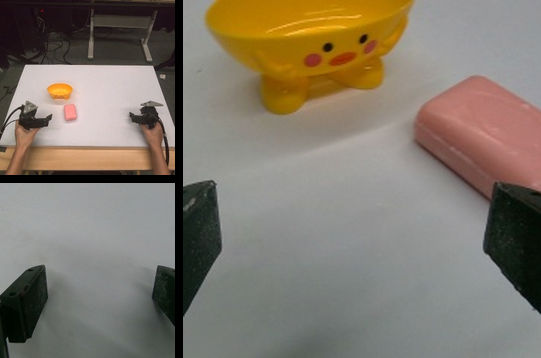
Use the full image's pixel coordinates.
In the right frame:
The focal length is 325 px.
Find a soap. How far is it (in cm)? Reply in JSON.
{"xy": [501, 136], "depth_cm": 16.1}
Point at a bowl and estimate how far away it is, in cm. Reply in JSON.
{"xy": [307, 41], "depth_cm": 16.3}
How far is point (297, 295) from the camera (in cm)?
14.5
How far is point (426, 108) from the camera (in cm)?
17.7
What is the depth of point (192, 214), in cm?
7.6
